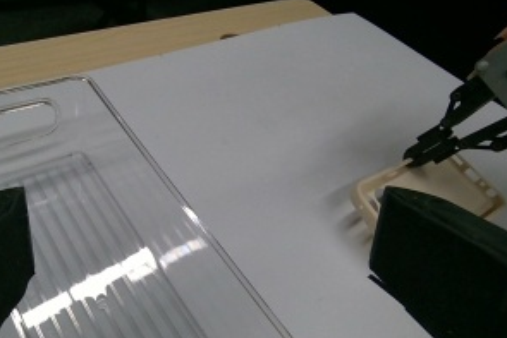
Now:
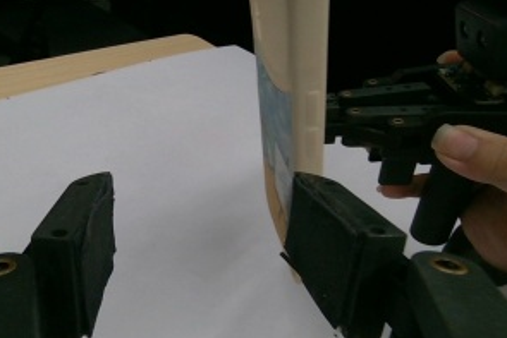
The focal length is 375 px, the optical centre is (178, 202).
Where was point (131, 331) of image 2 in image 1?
[309, 276]
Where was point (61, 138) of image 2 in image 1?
[215, 97]
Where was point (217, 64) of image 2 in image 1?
[341, 31]
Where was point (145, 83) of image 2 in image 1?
[278, 47]
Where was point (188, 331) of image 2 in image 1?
[355, 282]
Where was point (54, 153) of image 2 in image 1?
[213, 111]
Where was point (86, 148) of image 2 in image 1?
[239, 108]
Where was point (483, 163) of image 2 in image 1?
out of view
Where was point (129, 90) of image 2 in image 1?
[266, 54]
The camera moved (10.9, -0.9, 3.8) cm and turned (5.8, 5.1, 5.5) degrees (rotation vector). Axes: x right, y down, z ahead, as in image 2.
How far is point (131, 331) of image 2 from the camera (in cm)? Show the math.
Same point in image 1: (309, 276)
Lens distortion: small
With the camera's turn undone = (309, 276) rotated by (-5.8, -5.1, -5.5) degrees = (283, 302)
Parallax in x = 283 - 131 = 152 px
Pixels from centre = 283 - 178 = 105 px
Depth = (focal length * move right - pixels from centre * move ahead) / parallax = (375 * 10.9 - 105 * 3.8) / 152 = (4087.5 - 399) / 152 = 3688.5 / 152 = 24.3 cm
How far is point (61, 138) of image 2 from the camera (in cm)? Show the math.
Same point in image 1: (215, 97)
Lens distortion: small
With the camera's turn undone = (215, 97) rotated by (-5.8, -5.1, -5.5) degrees = (173, 136)
Parallax in x = 173 - 61 = 112 px
Pixels from centre = 173 - 178 = -5 px
Depth = (focal length * move right - pixels from centre * move ahead) / parallax = (375 * 10.9 - (-5) * 3.8) / 112 = (4087.5 - (-19)) / 112 = 4106.5 / 112 = 36.7 cm
